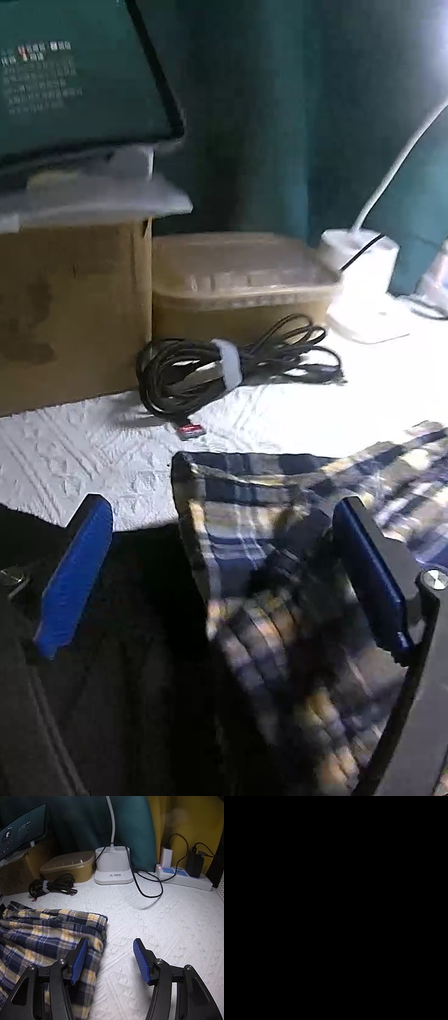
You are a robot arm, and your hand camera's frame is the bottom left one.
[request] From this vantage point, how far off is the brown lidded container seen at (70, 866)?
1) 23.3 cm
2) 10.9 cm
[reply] 1
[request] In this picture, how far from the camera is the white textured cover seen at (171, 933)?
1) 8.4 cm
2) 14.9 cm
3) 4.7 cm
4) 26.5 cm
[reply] 2
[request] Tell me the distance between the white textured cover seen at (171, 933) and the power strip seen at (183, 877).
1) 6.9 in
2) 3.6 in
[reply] 1
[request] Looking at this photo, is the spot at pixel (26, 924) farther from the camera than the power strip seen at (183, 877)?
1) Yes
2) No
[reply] 2
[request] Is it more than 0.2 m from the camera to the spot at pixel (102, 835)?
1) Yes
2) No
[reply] 1
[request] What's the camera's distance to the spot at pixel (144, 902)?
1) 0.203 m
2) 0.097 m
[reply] 1
